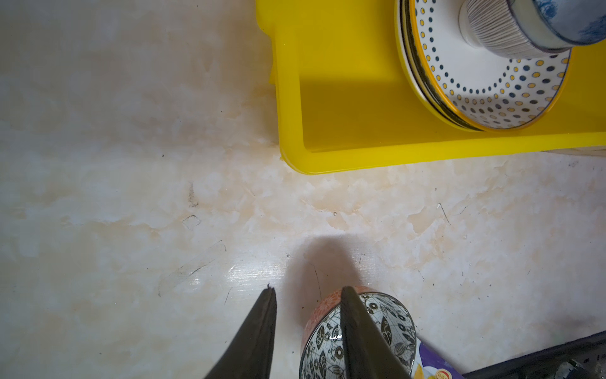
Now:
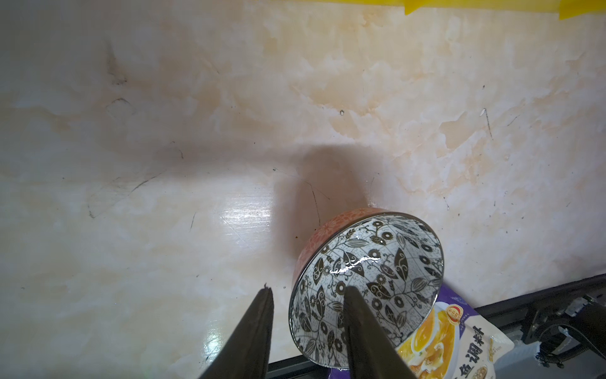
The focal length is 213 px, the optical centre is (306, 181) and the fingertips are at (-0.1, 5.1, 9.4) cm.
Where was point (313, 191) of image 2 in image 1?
[315, 270]
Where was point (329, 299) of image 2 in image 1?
[330, 363]
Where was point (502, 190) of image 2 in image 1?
[467, 262]
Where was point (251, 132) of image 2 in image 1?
[272, 230]
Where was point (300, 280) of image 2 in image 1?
[306, 346]
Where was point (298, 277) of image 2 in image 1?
[305, 344]
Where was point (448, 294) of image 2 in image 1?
[435, 358]
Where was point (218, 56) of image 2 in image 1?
[255, 186]
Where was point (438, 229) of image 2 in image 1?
[418, 298]
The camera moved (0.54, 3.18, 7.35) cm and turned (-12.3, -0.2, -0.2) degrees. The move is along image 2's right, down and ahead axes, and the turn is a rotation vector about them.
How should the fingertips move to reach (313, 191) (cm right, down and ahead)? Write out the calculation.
Same point in image 1: (315, 270)
Lens distortion: small, but non-square pixels can throw off triangulation
Depth by eye ≈ 17.5 cm
Right of the camera = (x − centre x) × depth ÷ focal length = (313 − 306) × 17.5 ÷ 213 = 0.6 cm
Down from the camera = (y − centre y) × depth ÷ focal length = (191 − 181) × 17.5 ÷ 213 = 0.8 cm
Offset = (right, down, depth) − fingertips = (0.6, 0.8, 17.5) − (-0.1, 5.1, 9.4) = (0.7, -4.3, 8.1) cm
Would the fingertips close on that exact spot? no
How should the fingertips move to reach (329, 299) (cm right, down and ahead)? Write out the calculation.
Same point in image 1: (330, 363)
Lens distortion: small
Corrected for the turn = (330, 363) rotated by (12.3, 0.2, 0.2) degrees = (327, 295)
Disparity in y = 295 − 299 = -4 px, too small to triangulate
Depth by eye ≈ 17.8 cm
Right of the camera ≈ 2.0 cm
Down from the camera ≈ 9.3 cm
Offset = (right, down, depth) − fingertips = (2.0, 9.3, 17.8) − (-0.1, 5.1, 9.4) = (2.1, 4.2, 8.4) cm
Would the fingertips close on that exact spot? no
